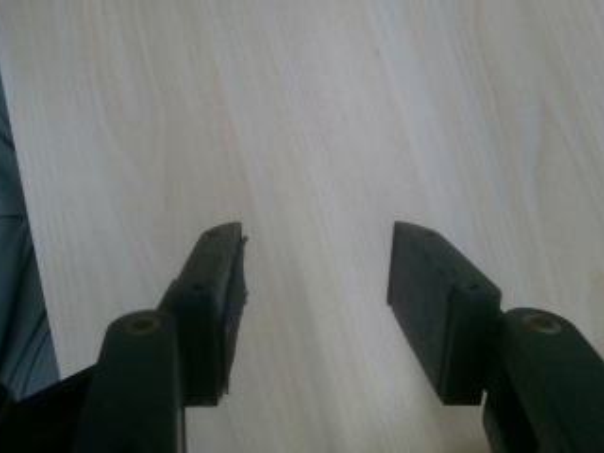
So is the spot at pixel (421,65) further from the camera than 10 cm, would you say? yep
